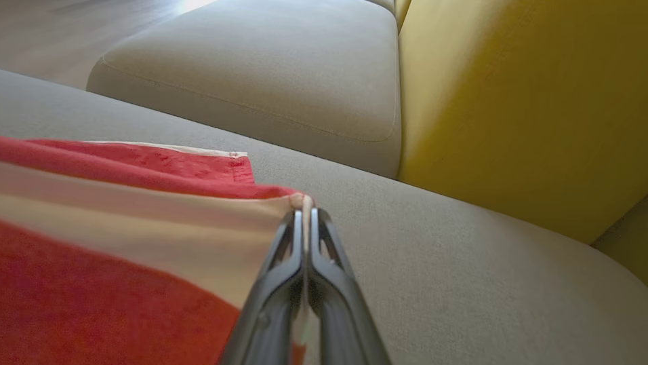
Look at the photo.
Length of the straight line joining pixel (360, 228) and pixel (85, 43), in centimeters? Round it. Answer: 150 centimeters
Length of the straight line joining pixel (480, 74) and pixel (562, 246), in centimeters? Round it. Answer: 22 centimeters
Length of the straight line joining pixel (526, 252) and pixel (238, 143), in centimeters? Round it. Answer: 32 centimeters
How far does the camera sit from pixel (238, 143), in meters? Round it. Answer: 0.37 meters
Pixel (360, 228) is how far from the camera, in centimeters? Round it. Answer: 31 centimeters
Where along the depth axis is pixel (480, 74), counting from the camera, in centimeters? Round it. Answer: 42 centimeters
